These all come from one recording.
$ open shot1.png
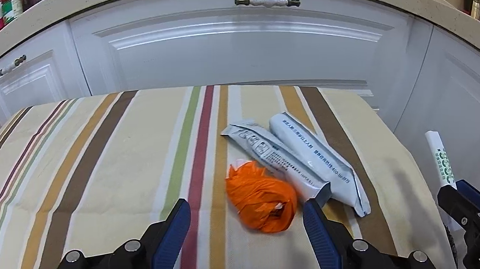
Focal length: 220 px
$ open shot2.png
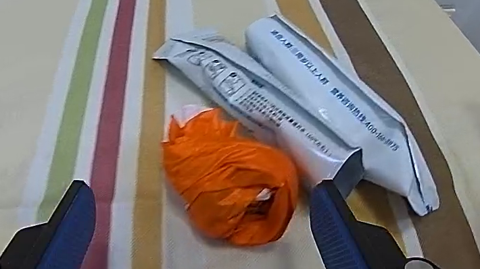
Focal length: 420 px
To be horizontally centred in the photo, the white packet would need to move left.
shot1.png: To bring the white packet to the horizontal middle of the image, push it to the left.
